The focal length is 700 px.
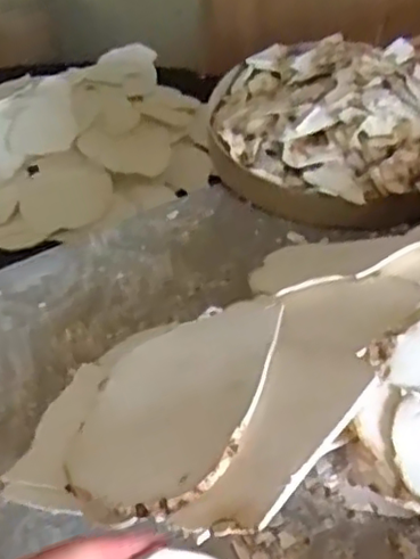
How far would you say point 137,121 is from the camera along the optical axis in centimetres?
142.0

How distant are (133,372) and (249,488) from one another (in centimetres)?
15.3

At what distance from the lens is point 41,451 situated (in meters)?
0.475

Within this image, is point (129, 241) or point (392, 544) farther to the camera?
point (129, 241)

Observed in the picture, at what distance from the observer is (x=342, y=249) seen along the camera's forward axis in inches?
23.69

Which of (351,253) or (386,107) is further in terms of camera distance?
(386,107)

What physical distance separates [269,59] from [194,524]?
64.3cm

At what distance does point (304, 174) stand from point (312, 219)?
49 mm

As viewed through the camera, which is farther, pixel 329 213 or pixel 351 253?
pixel 329 213

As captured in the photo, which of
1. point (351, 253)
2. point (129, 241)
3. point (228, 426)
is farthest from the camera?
point (129, 241)

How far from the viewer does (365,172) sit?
2.504ft

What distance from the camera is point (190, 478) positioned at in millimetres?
390

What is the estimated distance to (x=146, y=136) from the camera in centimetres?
133.4

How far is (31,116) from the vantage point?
4.214 feet

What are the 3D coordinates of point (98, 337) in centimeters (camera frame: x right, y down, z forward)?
(-9.8, 5.1, 60.7)

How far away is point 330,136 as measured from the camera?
75.6 cm

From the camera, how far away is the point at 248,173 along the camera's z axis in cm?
79.6

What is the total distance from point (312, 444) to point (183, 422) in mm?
85

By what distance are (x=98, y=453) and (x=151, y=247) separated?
0.317 metres

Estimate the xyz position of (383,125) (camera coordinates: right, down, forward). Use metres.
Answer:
(0.166, -0.143, 0.742)

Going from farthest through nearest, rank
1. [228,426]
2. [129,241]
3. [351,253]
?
[129,241]
[351,253]
[228,426]

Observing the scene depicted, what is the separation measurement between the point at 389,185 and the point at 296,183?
91mm

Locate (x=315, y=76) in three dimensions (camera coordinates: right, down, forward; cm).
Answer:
(10.9, -20.7, 81.0)
